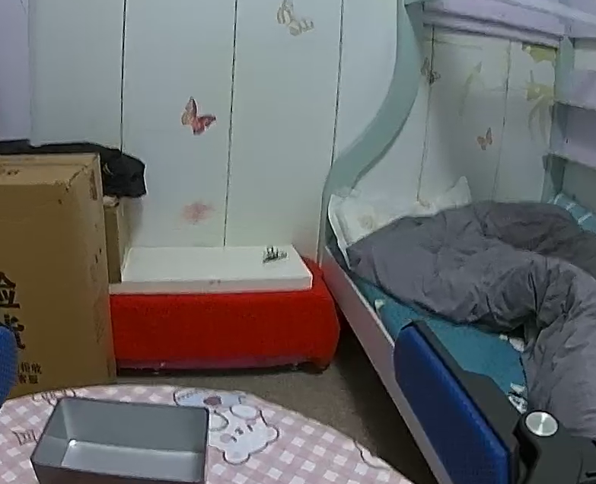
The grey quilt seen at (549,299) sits 103.9 centimeters from the camera.
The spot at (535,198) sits 206.9 centimeters from the camera.
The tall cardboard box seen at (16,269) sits 94.2 centimeters from the camera.
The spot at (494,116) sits 187.1 centimeters from the camera.
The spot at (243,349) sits 156.8 centimeters from the camera.
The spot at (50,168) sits 100.1 centimeters from the camera.
